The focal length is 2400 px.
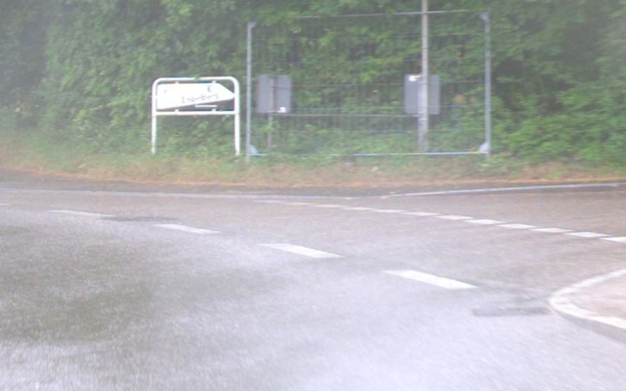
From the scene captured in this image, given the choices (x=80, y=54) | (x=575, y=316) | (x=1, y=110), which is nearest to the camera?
(x=575, y=316)

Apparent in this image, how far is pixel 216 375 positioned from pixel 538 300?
174 inches

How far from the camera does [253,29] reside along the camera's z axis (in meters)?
32.3

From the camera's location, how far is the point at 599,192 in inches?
1065

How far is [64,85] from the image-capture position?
118ft

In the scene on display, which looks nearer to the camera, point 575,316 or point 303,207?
point 575,316

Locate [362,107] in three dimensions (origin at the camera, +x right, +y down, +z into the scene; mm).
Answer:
(640, -1140, 31379)

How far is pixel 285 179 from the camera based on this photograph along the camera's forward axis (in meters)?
30.8

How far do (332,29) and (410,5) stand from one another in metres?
1.45

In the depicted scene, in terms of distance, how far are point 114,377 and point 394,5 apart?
19021 millimetres

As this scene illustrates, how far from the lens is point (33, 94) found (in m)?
37.7

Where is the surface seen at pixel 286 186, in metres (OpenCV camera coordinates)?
(-0.33, -0.12, 29.68)

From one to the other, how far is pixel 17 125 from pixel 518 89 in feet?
30.0

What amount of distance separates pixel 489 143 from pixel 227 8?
162 inches

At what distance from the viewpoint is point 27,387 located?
11.8 metres

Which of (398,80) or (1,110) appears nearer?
(398,80)

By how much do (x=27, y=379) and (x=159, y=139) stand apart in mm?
21135

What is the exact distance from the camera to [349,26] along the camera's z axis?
31.6 metres

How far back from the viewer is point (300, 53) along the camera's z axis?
32.0 meters

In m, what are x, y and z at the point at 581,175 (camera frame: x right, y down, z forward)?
(3.31, -0.24, 29.46)

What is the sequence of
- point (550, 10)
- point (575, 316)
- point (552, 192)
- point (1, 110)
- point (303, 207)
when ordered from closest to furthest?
point (575, 316) < point (303, 207) < point (552, 192) < point (550, 10) < point (1, 110)

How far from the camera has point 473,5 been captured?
3034cm

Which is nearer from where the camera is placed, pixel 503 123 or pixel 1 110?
pixel 503 123
